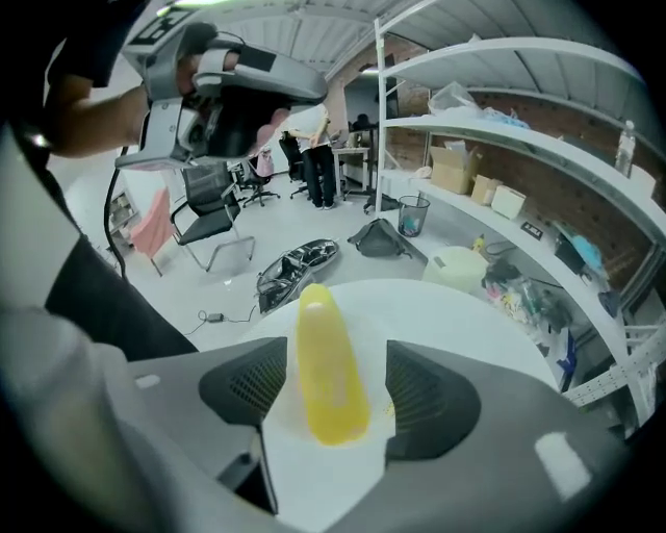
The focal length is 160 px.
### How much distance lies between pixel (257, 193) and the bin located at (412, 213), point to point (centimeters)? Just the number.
264.4

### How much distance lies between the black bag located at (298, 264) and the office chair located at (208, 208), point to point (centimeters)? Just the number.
106.6

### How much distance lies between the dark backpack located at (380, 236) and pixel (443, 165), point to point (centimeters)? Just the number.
70.8

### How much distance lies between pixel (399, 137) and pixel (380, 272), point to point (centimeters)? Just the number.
174.4

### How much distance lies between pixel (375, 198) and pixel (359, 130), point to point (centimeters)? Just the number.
93.7

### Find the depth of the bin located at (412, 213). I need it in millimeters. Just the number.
1019

